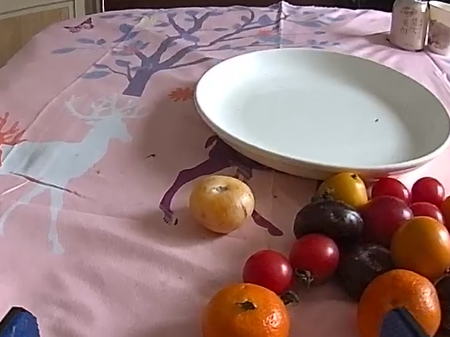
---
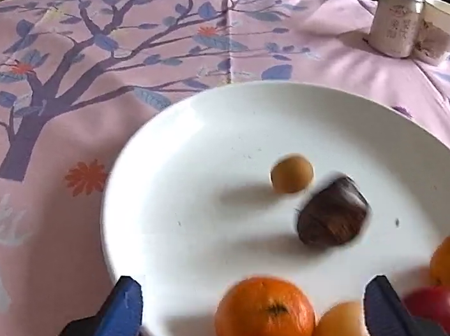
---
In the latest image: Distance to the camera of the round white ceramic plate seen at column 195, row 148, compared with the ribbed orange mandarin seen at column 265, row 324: farther.
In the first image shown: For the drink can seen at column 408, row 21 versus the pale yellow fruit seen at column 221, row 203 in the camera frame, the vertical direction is up.
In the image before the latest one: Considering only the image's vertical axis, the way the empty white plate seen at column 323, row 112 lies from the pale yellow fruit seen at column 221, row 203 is up.
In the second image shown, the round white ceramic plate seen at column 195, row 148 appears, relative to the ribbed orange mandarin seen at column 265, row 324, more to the left.
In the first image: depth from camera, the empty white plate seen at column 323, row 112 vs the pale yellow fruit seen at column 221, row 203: farther
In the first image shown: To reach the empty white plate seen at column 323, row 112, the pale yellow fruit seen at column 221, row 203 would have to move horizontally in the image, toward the right.
